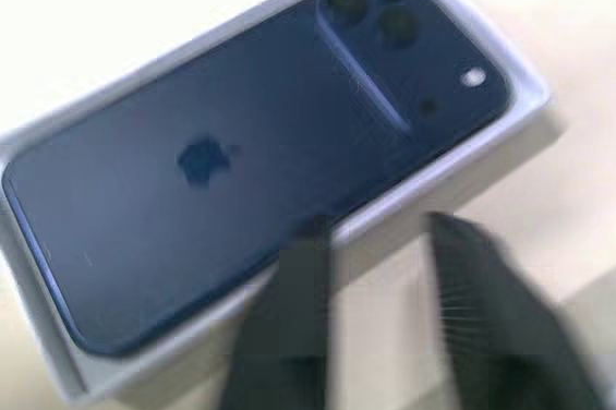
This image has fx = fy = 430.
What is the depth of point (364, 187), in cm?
12.7
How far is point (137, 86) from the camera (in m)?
0.147
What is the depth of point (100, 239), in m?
0.121
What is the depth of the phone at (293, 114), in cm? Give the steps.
True span: about 15.1 cm
Endpoints: (41, 274), (448, 16)
Span in the image = sqrt((448 - 41)^2 + (274 - 16)^2) = 482 px
Distance from the camera = focal length * true span / span in the image = 430 * 15.1 / 482 = 13.5 cm
